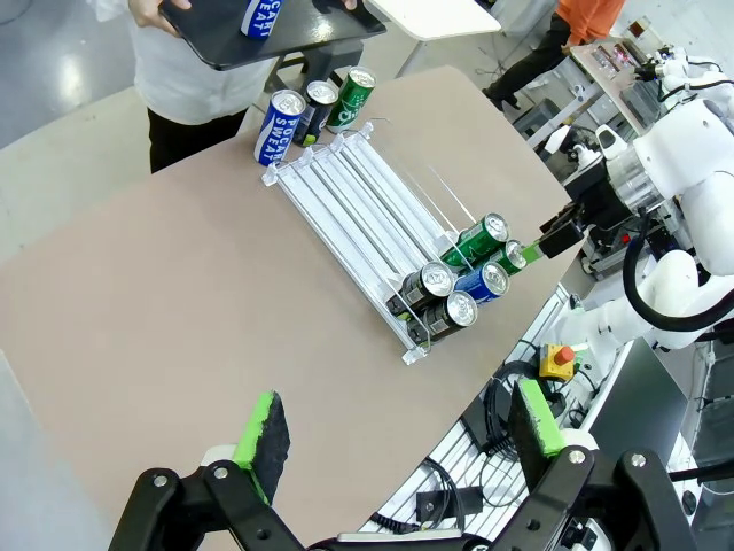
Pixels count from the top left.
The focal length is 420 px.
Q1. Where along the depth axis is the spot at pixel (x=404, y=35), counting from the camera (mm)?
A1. 2581mm from the camera.

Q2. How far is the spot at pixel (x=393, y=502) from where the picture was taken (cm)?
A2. Roughly 68.7cm.

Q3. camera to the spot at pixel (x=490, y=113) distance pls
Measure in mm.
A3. 1004mm from the camera.

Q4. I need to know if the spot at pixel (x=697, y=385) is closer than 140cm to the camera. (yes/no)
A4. no

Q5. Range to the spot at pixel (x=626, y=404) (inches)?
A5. Around 37.4in.

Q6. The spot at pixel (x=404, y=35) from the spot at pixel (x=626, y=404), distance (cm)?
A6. Around 267.5cm, point to point.

